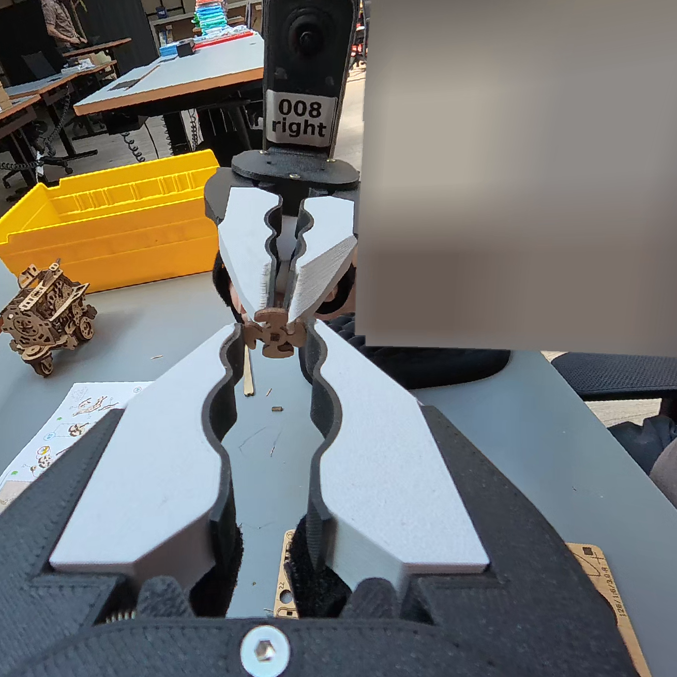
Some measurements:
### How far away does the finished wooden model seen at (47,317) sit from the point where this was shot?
15.4 inches

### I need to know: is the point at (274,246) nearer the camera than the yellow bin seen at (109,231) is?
yes

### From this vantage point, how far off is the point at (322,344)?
4.7 inches

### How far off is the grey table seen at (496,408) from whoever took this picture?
13.6 inches

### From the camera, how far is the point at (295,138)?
10.1 inches

